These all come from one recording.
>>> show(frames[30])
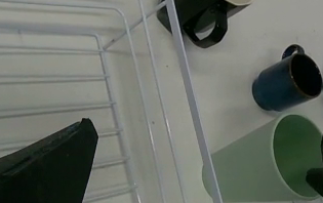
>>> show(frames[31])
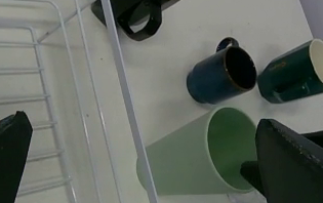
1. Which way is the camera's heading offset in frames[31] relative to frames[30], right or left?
Right.
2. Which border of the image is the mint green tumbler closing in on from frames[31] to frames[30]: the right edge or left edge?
Right edge.
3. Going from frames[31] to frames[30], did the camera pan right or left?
Left.
